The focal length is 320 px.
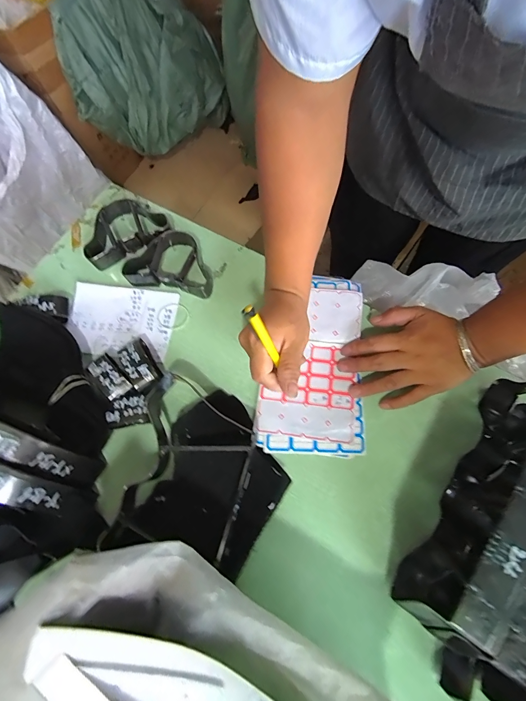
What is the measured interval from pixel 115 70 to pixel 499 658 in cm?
158.6

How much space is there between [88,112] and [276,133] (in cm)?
120.0

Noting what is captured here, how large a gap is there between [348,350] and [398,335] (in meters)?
0.062

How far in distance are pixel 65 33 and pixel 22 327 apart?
113.4 cm

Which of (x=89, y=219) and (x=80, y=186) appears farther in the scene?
(x=80, y=186)

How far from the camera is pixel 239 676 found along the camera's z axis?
0.798 ft

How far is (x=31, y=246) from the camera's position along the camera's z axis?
1.118 metres

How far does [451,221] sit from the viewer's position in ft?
1.711

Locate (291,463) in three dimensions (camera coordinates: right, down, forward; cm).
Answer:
(3.4, 13.4, 38.3)

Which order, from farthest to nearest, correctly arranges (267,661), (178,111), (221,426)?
(178,111) > (221,426) > (267,661)

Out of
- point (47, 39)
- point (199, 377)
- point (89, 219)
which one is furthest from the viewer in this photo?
point (47, 39)

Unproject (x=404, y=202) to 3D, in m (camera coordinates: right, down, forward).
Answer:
(0.237, -0.248, 0.544)

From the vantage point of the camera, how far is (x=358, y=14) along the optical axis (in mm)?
205

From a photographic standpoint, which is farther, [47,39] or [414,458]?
[47,39]

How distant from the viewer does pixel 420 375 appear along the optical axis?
1.213ft

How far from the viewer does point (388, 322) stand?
397mm

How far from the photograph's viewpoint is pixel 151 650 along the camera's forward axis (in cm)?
24.6

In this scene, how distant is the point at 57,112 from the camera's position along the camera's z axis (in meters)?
1.114

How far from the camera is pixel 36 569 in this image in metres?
0.343

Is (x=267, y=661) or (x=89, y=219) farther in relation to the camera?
(x=89, y=219)

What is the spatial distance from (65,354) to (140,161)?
142.0 cm

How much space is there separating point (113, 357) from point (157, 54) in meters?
1.243

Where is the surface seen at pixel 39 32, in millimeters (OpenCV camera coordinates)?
(-679, -967, 986)
